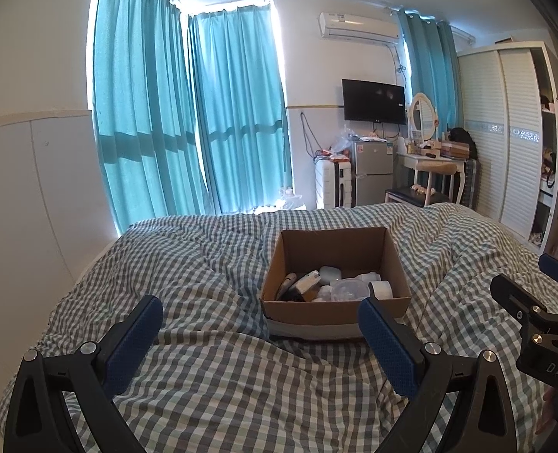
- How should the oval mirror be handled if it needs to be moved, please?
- Please hold it steadily by its frame or base and avoid knocking or pressing on the glass.
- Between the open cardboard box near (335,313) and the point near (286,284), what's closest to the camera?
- the open cardboard box
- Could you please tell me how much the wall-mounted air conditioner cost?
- I'm sorry, but the photo doesn't show what the air conditioner cost, so I can't tell.
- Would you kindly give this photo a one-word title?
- Bedroom
